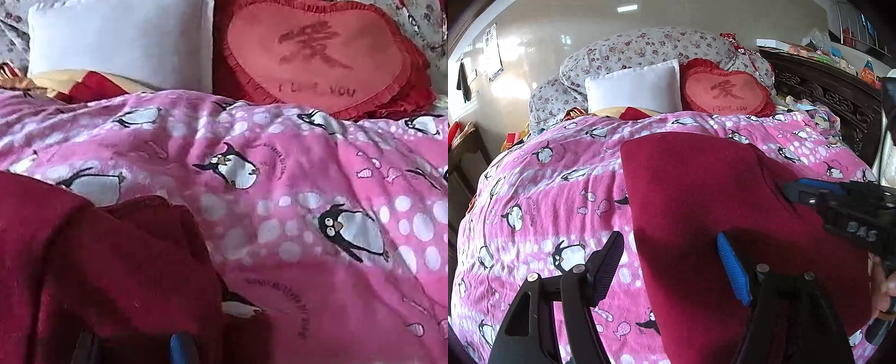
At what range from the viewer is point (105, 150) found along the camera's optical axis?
0.259 meters

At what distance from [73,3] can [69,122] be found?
1.494 feet

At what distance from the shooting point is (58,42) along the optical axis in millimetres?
610

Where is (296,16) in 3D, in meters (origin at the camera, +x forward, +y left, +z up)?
(0.625, -0.154, 0.320)

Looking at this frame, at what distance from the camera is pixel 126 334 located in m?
0.113

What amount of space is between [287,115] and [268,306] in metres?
0.217

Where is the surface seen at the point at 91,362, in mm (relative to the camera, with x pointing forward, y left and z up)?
(87, 37, -51)

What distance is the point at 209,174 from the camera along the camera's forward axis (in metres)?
0.275

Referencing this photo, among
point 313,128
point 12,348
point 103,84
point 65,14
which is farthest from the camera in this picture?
point 65,14

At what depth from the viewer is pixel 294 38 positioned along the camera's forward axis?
60.3 centimetres

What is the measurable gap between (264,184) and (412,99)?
43.7 centimetres

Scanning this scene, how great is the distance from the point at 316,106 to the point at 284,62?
0.095 metres

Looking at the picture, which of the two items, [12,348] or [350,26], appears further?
[350,26]

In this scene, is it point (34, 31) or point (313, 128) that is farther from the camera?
point (34, 31)

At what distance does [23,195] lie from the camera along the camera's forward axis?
14.6cm

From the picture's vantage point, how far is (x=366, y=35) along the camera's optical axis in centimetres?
57.3

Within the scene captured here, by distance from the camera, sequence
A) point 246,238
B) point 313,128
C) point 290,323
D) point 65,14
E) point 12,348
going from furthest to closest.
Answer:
point 65,14
point 313,128
point 246,238
point 290,323
point 12,348

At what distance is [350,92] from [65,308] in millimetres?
550

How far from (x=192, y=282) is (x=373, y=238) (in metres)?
0.147

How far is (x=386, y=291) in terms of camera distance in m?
0.192

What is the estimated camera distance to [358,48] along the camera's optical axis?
56.5cm

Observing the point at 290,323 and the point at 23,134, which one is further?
the point at 23,134

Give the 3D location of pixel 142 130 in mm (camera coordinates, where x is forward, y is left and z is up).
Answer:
(305, 69, 46)
